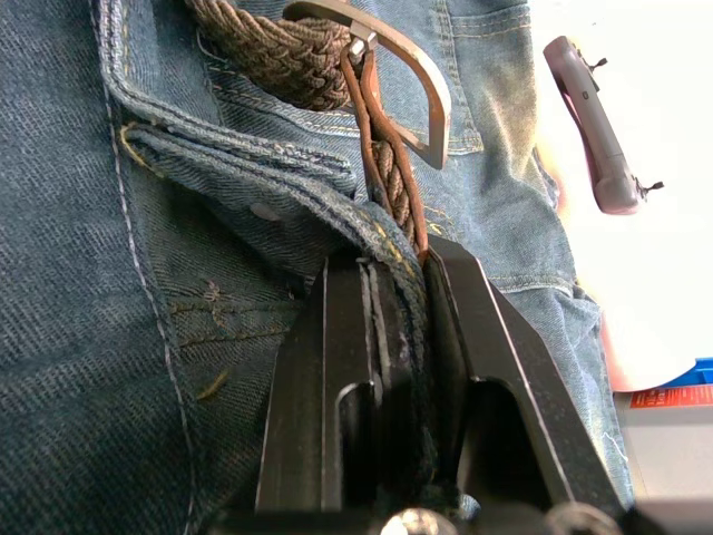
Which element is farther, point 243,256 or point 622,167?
point 622,167

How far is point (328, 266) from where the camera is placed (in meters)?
0.076

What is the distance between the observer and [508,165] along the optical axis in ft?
0.833

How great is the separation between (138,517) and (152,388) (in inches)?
0.83

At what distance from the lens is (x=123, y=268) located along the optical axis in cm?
8.4

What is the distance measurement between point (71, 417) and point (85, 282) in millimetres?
24

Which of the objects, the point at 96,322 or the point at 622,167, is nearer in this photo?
the point at 96,322

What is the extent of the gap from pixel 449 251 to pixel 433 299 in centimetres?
1.1

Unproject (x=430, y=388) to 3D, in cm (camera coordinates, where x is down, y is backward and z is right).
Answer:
(2.0, -6.9, 1.2)

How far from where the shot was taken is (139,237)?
0.088 meters

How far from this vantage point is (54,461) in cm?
6.8

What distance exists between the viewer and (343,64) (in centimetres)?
9.9

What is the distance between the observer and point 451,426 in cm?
6.4

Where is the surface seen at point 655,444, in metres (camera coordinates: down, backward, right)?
(0.165, -0.387, 0.268)

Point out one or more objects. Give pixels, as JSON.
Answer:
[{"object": "silvery buckle", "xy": [414, 88]}]

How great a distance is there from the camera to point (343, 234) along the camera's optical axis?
0.078 m

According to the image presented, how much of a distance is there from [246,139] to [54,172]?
3.7cm
